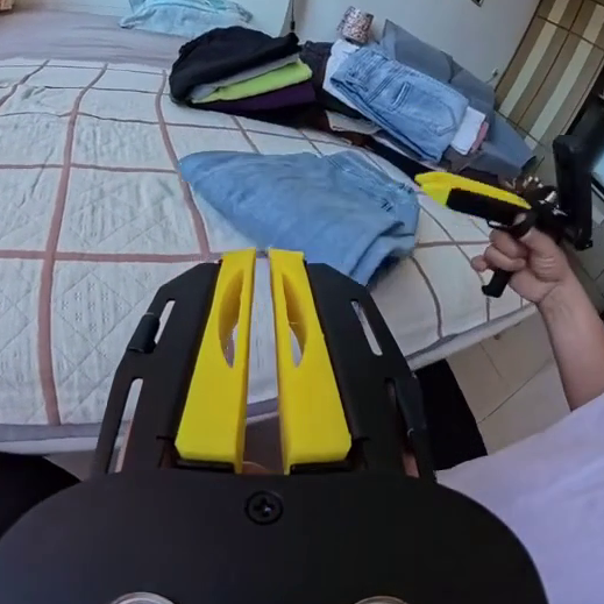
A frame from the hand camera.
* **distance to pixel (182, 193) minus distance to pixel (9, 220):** 168 millimeters.
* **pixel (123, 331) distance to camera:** 303 millimeters.
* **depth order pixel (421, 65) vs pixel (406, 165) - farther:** Pixel (421, 65).
